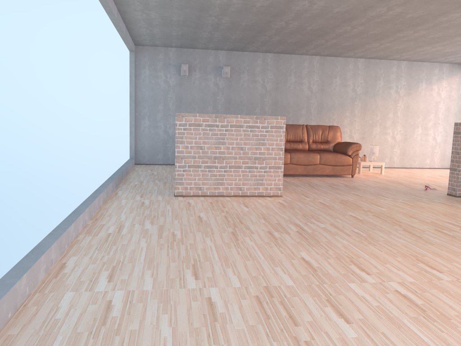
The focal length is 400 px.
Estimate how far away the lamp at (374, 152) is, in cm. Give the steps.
Opposite edges: (373, 144), (372, 161)
Actual size ≈ 35.2 cm
Size in pixels = √((373 - 372)² + (161 - 144)²) = 17 px
Distance = focal length × actual size / size in pixels = 400 × 35.2 / 17 = 828.2 cm
